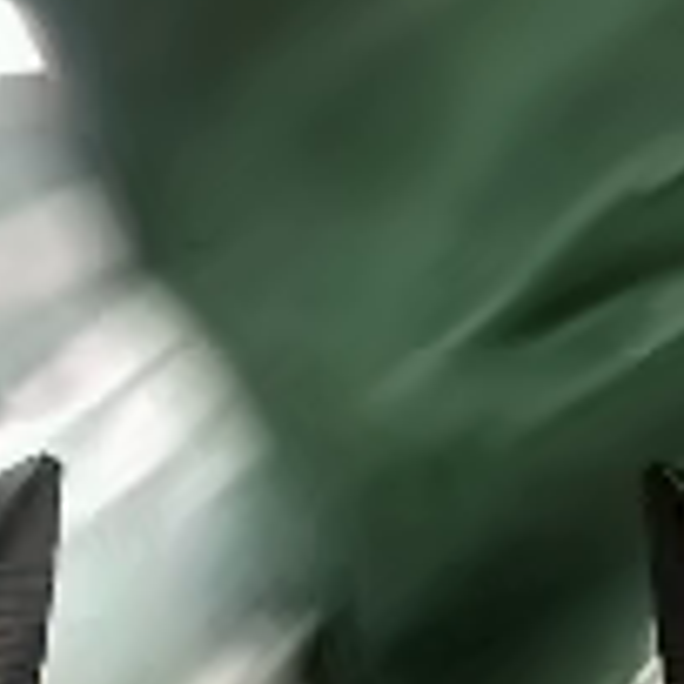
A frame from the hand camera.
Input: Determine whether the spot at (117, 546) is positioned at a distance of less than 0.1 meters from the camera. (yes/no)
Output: No.
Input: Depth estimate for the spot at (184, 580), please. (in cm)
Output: The spot at (184, 580) sits about 22.9 centimeters away.
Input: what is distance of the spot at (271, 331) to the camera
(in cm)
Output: Approximately 19.7 centimeters.
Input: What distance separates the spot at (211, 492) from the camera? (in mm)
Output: Somewhere near 216 millimeters.
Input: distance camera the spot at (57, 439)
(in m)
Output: Estimated at 0.186 meters.
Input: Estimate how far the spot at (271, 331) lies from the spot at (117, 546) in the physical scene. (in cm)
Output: Straight line: 3.7 centimeters.
